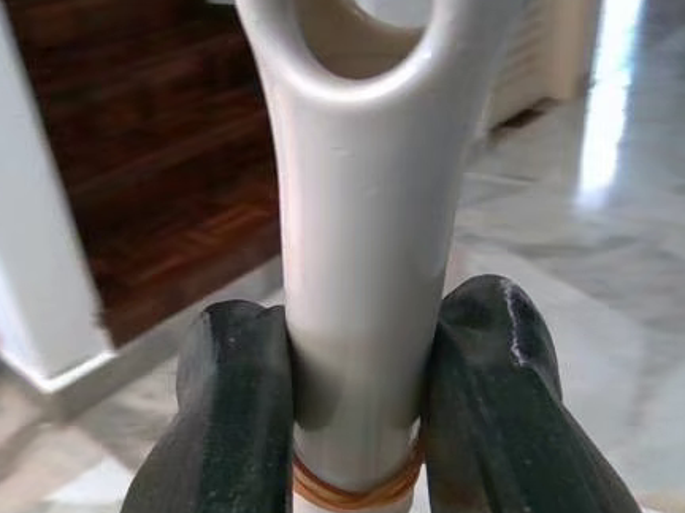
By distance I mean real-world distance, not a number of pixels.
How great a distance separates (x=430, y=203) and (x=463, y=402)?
0.88 inches

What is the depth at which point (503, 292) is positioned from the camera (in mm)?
94

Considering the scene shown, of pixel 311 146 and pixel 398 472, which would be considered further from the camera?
pixel 398 472

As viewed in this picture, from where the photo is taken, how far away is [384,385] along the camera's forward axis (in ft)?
0.282

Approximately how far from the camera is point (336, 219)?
0.233 feet

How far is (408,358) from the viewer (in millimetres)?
85

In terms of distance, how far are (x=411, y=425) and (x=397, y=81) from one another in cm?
5.3

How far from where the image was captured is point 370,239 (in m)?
0.071

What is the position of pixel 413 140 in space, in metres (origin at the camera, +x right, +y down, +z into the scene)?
(0.007, -0.011, 0.065)

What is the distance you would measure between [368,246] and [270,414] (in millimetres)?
21

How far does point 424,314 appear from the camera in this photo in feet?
0.267

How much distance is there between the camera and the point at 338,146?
6.6cm

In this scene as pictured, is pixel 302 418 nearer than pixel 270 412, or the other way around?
pixel 270 412

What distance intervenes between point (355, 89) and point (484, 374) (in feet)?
0.114

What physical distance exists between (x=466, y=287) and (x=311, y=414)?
3.0 centimetres

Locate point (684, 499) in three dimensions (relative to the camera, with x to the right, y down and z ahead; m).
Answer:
(0.534, 0.382, 1.024)

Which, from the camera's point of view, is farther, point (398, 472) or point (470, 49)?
point (398, 472)

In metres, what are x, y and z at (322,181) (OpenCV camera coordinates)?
(-0.002, -0.008, 0.069)

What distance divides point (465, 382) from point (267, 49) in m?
0.042

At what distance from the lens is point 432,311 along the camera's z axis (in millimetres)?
84

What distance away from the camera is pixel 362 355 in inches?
3.22
